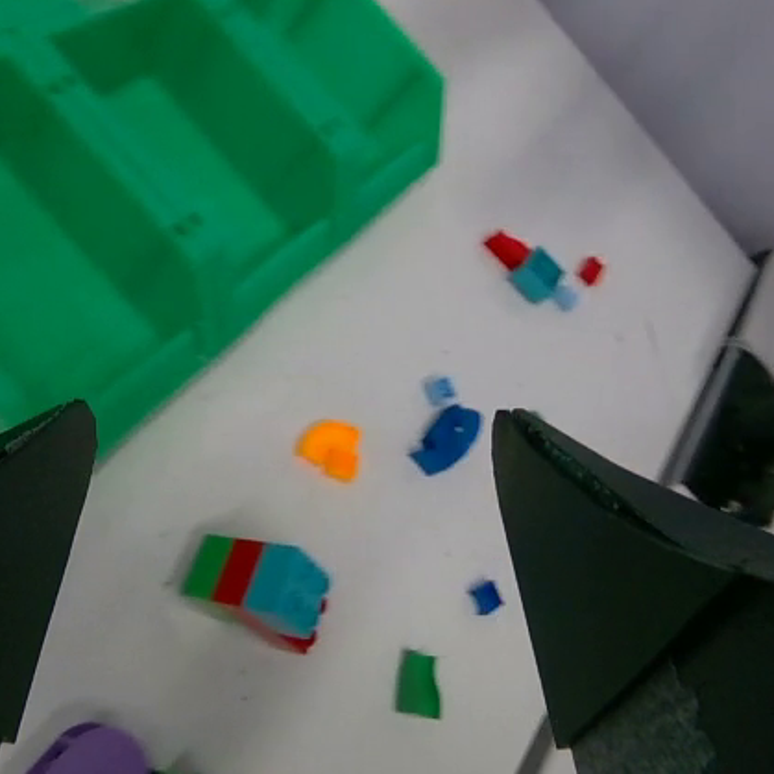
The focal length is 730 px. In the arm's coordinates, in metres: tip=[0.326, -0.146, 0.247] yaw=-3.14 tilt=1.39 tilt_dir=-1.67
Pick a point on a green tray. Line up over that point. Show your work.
Green tray: at (102, 113)
Going straight down, the gripper lands at: (67, 580)
Error right in the picture ≈ -0.035 m (as if seen from straight overhead; perspective puts the point's pixel right of the landing spot)
Error up in the picture ≈ 0.200 m
Picture right, in the arm's axes = (cos(yaw), sin(yaw)) = (cos(-3.14), sin(-3.14)) = (-1.000, -0.002)
Picture up, in the arm's axes = (-sin(yaw), cos(yaw)) = (0.002, -1.000)
Move = error right × picture right + error up × picture up = -0.035 × (-1.000, -0.002) + 0.200 × (0.002, -1.000) = (0.035, -0.200) m
New position = tip + move = (0.326, -0.146) + (0.035, -0.200) = (0.361, -0.346) m
Length of the move = √(0.035² + (-0.200)²) = 0.203 m
Lined up before the move (within 0.02 m)? 0.203 ≥ 0.02, so no
